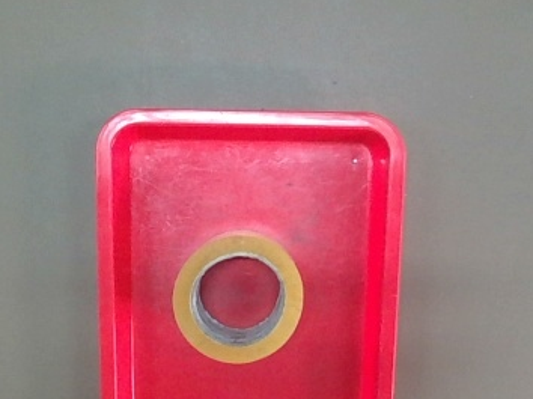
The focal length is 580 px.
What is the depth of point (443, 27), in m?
0.514
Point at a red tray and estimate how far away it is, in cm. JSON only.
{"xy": [250, 225], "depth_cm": 53.9}
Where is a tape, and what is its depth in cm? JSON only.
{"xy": [231, 345], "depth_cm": 50.7}
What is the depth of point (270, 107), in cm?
52.4
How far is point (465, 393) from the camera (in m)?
0.560
